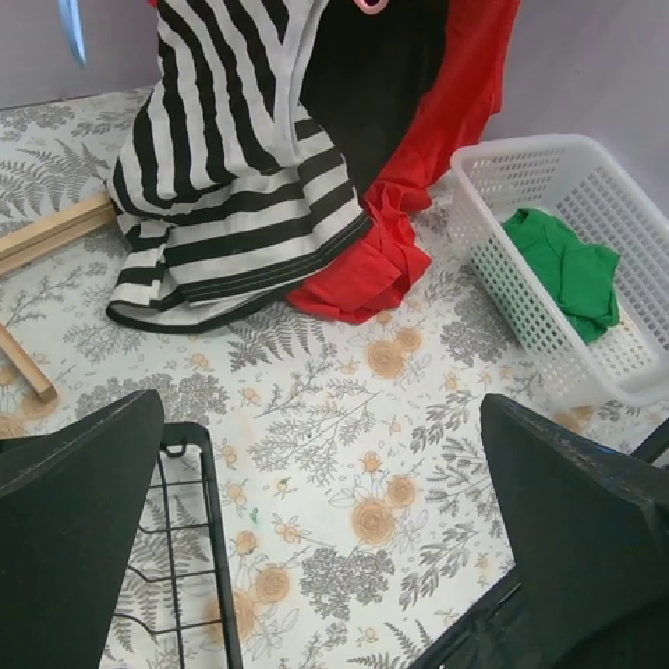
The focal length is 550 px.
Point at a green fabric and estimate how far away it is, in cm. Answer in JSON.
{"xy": [576, 271], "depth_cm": 65.9}
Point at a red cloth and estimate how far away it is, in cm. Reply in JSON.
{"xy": [371, 278], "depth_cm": 57.1}
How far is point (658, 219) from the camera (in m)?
0.68
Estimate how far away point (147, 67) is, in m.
0.69
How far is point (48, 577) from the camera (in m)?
0.09
